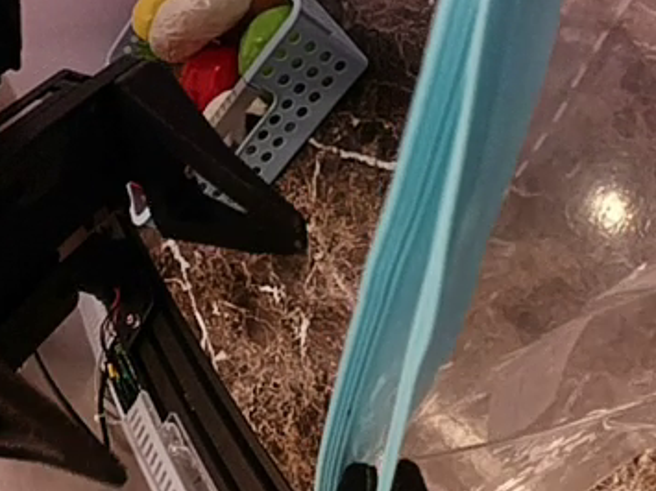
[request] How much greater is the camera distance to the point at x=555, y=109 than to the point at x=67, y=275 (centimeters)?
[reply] 12.1 centimeters
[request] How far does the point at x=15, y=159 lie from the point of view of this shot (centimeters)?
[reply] 17.5 centimeters
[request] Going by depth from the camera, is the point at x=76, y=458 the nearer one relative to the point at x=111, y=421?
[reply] yep
